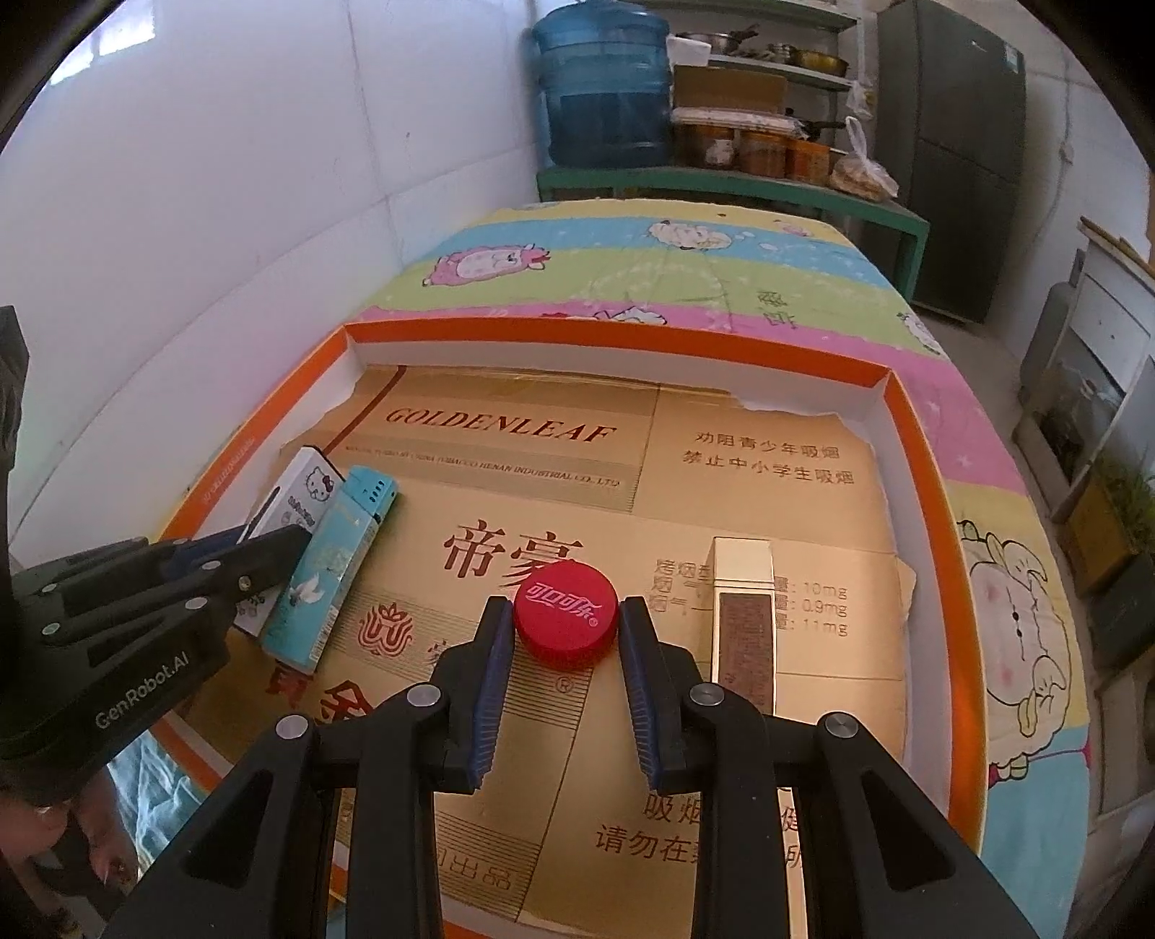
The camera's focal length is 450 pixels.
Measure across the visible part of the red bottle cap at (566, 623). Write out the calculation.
Real span ≈ 3.2 cm
Edge pixels: (566, 560), (566, 670)
Span in the image = 670 − 560 = 110 px
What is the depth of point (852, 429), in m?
0.176
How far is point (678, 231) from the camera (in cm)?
40.0
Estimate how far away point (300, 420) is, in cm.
21.1
